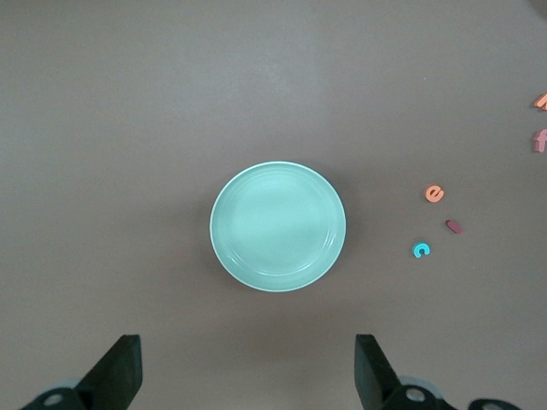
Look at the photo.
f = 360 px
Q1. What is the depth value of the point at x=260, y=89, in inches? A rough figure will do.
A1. 20 inches

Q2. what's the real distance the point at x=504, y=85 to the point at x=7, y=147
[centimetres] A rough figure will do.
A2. 72 centimetres

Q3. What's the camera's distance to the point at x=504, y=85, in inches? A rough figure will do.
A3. 20 inches

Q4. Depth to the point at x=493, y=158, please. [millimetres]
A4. 540 millimetres

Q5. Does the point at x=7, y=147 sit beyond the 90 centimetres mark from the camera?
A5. no

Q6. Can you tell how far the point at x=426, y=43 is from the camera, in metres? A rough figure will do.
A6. 0.50 metres

